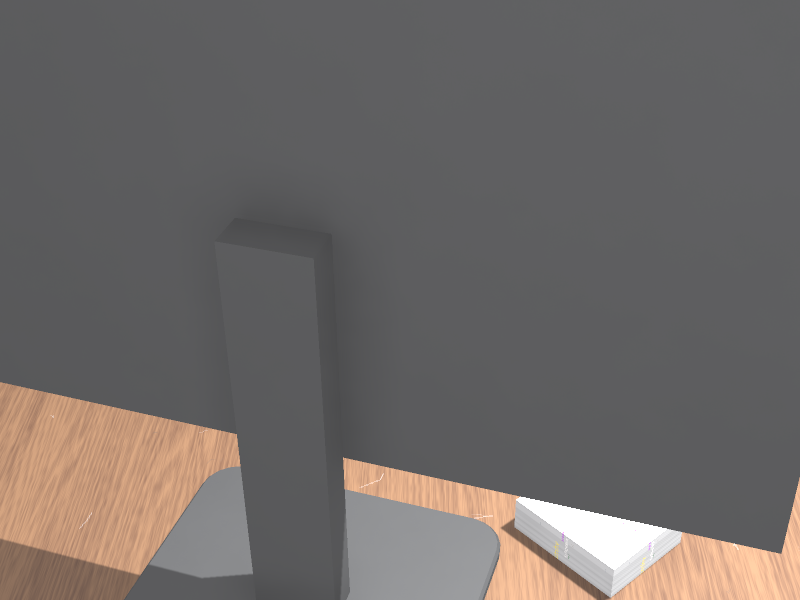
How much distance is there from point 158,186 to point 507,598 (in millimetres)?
352

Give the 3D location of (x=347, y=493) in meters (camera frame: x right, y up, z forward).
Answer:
(-0.037, -0.137, 0.845)

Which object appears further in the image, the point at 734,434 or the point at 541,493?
the point at 541,493

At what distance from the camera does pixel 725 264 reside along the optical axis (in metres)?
0.556

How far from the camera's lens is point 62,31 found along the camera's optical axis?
1.983ft

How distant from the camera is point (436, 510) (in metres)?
0.830

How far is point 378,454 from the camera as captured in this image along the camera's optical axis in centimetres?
69.6

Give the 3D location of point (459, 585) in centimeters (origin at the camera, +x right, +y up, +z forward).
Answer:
(3.9, -18.5, 77.3)

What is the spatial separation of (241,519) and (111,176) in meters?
0.287

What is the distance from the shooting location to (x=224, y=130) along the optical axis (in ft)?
1.987

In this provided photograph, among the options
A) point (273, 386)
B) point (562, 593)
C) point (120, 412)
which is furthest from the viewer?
point (120, 412)

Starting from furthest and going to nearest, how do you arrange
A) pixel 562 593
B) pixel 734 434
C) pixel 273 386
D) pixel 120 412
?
pixel 120 412
pixel 562 593
pixel 273 386
pixel 734 434

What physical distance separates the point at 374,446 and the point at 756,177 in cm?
27.7

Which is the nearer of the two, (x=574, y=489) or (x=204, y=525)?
(x=574, y=489)

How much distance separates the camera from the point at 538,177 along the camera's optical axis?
562mm

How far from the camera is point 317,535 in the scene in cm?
71.2

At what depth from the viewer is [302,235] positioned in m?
0.617

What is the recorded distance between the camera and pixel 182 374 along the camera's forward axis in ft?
2.337

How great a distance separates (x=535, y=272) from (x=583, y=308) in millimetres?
30

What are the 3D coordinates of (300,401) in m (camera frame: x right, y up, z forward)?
(-0.055, -0.056, 0.655)

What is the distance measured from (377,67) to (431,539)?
37.0 cm

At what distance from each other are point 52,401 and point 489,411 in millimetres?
443
